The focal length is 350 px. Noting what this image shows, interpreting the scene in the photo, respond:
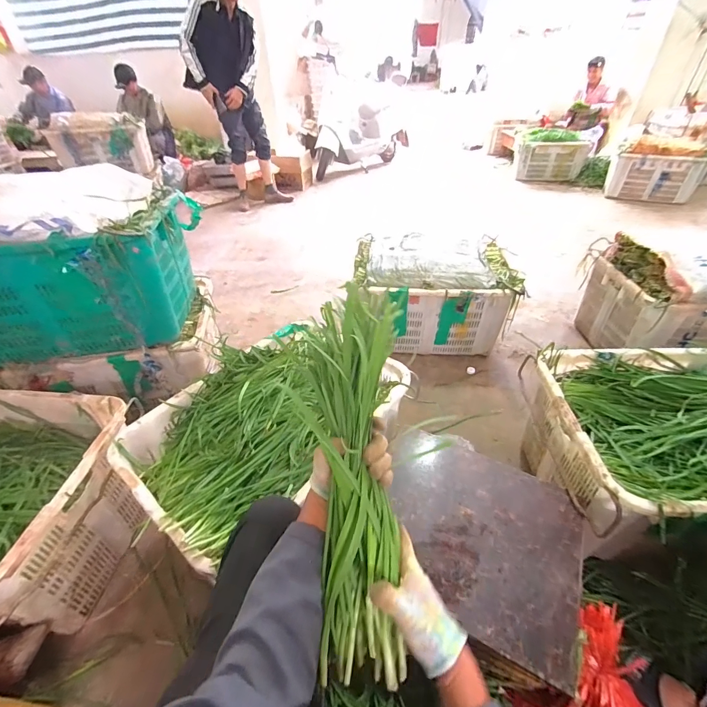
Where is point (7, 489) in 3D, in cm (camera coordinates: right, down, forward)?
(-87.0, 34.3, 88.6)

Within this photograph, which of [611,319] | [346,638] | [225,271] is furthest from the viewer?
[225,271]

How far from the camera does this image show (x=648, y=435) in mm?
859

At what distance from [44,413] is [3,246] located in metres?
0.453

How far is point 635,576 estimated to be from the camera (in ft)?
2.633

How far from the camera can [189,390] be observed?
971mm

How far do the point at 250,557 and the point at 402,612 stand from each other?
0.792ft

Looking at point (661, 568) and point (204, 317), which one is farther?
point (204, 317)

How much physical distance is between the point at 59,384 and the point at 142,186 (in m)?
0.692

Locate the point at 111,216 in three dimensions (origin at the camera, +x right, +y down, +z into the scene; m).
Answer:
(-0.637, -0.361, 0.928)

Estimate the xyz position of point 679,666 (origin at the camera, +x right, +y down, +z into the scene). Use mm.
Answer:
(654, 628, 707)

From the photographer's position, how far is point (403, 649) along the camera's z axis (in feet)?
1.356

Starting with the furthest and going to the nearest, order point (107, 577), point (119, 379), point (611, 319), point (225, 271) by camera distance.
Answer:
point (225, 271)
point (611, 319)
point (119, 379)
point (107, 577)

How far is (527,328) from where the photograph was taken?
180.8cm

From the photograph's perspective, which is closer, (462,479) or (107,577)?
(462,479)

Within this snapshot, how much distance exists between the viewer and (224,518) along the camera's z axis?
28.49 inches

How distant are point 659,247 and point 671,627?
1286 mm

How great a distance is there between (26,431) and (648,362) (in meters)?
1.857

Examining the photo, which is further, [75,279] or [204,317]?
[204,317]

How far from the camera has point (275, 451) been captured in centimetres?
84.7

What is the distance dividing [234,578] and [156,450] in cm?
56.4

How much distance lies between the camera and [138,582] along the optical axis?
94.1 cm

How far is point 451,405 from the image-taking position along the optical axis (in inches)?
58.95
